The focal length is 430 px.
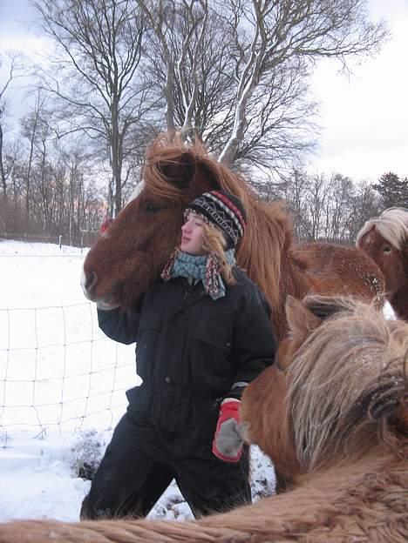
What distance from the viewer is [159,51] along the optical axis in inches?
622

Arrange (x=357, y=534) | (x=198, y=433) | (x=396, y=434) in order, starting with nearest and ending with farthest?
1. (x=357, y=534)
2. (x=396, y=434)
3. (x=198, y=433)

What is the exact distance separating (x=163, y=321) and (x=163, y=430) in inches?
18.9

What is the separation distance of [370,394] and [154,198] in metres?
1.59

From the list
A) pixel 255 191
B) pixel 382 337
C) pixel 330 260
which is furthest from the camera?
pixel 330 260

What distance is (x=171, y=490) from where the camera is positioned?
11.3ft

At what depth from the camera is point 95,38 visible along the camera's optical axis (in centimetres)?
1778

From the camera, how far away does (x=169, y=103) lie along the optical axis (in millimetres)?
13742

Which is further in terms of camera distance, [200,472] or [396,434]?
[200,472]

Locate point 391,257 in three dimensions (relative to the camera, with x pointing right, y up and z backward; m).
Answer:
(2.03, 0.16, -4.68)

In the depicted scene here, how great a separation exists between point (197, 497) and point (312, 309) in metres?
1.07

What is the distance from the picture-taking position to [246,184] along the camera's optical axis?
2.76 metres

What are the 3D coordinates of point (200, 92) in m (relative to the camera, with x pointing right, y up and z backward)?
(-0.12, 7.04, -16.91)

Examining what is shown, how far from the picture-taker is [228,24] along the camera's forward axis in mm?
14086

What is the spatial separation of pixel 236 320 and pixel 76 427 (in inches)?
123

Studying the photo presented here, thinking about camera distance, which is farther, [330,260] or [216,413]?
[330,260]

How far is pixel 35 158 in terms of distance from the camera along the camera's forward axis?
139 ft

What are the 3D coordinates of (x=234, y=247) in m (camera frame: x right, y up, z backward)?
(0.15, 0.12, -2.17)

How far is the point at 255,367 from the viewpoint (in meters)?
1.93

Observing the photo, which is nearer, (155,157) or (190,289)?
(190,289)

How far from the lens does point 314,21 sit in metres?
13.0

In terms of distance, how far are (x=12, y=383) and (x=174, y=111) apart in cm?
1312

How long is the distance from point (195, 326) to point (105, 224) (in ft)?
3.07
